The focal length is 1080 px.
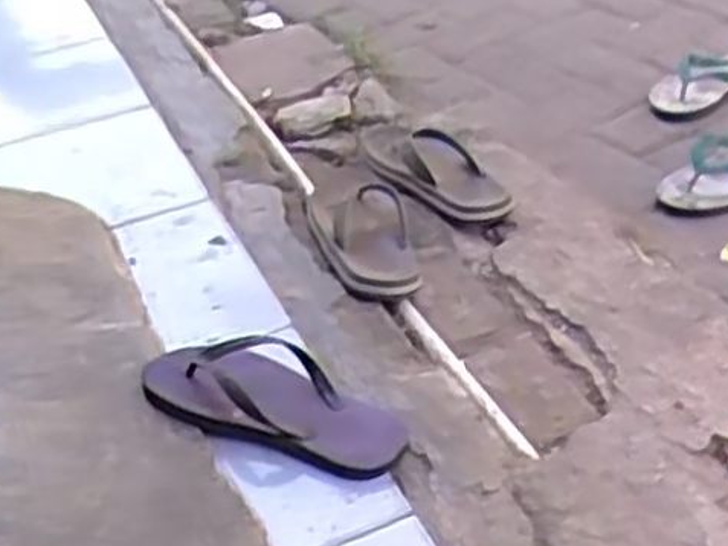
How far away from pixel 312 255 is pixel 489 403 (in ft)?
1.064

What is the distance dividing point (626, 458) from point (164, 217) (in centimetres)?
66.7

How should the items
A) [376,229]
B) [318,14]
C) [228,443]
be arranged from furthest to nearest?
[318,14]
[376,229]
[228,443]

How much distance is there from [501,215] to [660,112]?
1.087ft

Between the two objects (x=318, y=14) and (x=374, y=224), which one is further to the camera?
(x=318, y=14)

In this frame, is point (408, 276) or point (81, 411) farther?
point (408, 276)

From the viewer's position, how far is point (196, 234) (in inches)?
51.40

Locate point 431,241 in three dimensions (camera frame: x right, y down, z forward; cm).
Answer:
(8.0, -3.7, 129.1)

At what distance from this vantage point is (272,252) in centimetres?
128.0

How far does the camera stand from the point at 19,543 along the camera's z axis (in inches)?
33.75

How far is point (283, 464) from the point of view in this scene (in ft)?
3.312

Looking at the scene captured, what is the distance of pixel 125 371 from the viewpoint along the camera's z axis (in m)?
1.084

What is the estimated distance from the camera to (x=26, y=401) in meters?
1.039

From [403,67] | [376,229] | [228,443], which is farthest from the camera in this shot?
[403,67]

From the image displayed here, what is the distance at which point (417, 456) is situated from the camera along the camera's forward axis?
97.4cm

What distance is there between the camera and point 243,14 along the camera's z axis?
1983 millimetres

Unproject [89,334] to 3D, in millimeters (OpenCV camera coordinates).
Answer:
(-283, 64, 1134)

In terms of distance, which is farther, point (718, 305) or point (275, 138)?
point (275, 138)

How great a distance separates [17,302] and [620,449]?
0.642m

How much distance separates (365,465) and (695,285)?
469 millimetres

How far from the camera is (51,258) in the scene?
1271mm

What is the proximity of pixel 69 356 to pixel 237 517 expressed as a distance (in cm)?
29.4

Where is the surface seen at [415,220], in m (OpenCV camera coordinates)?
(0.064, -0.065, 1.333)
